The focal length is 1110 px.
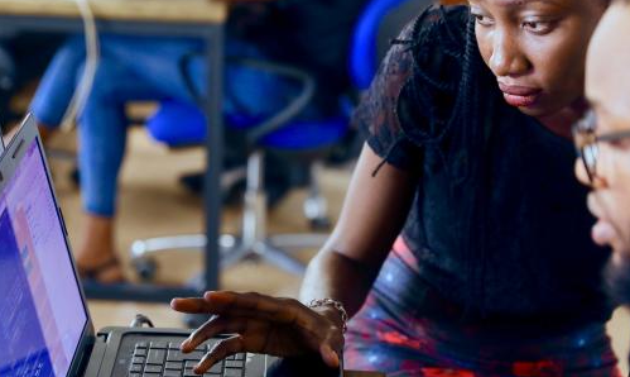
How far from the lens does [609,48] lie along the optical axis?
32.9 inches

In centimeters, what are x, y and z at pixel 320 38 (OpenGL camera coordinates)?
(1, 34, -251)

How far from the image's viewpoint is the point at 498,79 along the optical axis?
1213mm

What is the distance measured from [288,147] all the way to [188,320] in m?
0.46

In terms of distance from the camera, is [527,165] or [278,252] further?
[278,252]

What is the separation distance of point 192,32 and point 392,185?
3.43ft

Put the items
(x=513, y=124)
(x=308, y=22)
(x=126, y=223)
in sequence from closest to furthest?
(x=513, y=124), (x=308, y=22), (x=126, y=223)

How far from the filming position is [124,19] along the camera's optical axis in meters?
2.34

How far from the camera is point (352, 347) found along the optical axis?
4.68ft

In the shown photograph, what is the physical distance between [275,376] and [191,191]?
2.17 meters

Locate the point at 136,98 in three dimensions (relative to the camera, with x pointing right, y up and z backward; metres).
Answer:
(-0.42, 0.21, -2.62)

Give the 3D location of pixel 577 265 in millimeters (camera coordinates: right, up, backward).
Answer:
(323, -94, -1384)

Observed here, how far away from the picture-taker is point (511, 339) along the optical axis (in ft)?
4.60

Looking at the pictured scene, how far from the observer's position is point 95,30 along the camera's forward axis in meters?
2.34

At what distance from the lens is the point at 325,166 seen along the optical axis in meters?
3.32

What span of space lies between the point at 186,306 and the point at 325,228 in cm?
202

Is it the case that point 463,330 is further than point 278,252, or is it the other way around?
point 278,252

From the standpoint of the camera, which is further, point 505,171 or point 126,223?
point 126,223

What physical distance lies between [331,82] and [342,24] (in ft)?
0.44

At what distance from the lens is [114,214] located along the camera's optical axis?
8.76 ft

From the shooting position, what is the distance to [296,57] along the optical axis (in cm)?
254

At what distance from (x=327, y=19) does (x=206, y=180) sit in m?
0.45

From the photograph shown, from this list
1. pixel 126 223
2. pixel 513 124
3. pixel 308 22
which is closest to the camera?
pixel 513 124
